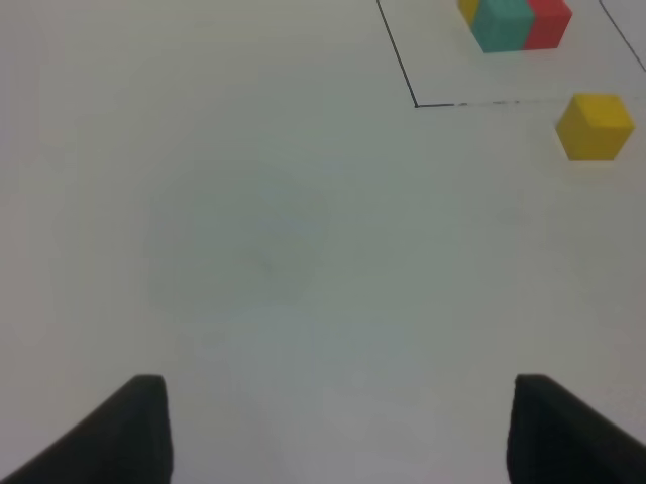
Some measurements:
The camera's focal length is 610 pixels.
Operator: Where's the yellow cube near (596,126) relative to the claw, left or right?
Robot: Right, no doubt.
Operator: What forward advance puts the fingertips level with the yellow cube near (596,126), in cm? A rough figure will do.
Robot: Looks like 37 cm.
